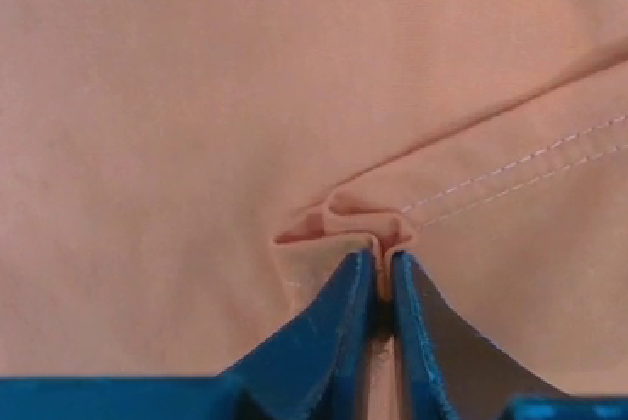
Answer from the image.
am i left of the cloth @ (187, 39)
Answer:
no
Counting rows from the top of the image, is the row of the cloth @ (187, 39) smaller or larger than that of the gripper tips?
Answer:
smaller
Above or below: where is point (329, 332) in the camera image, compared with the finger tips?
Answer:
below
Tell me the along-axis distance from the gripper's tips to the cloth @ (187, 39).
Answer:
3.5 centimeters
